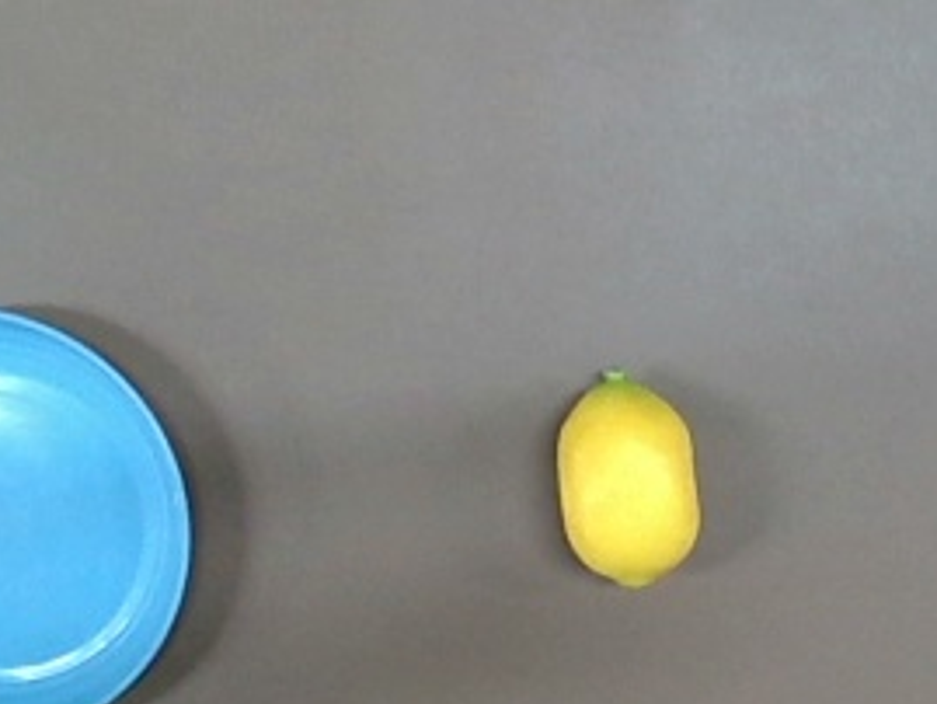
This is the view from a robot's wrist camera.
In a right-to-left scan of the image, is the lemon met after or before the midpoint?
before

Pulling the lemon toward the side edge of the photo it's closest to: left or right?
right

